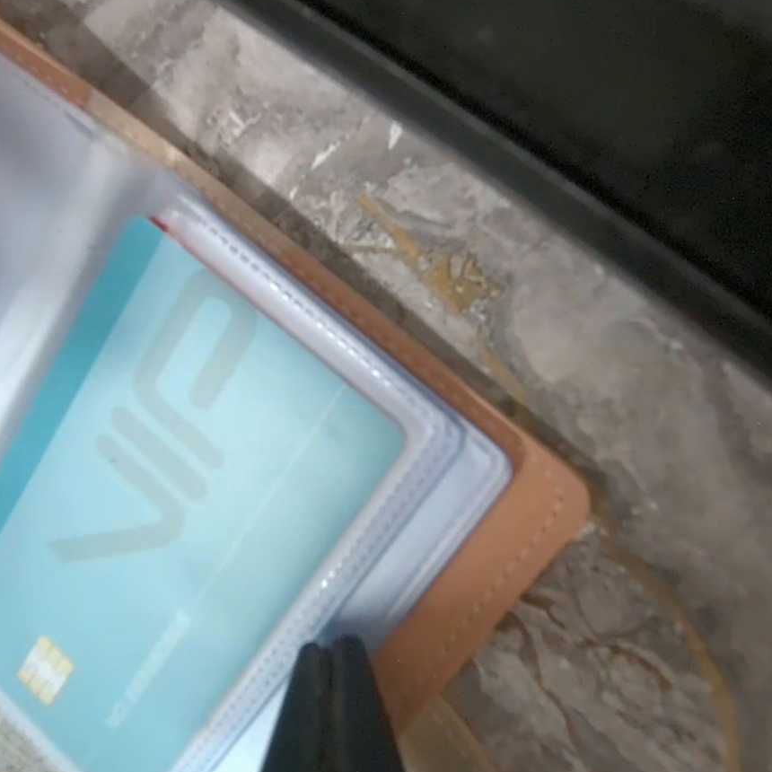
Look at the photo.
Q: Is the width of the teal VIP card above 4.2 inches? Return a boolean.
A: false
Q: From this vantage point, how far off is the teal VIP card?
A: 3.9 inches
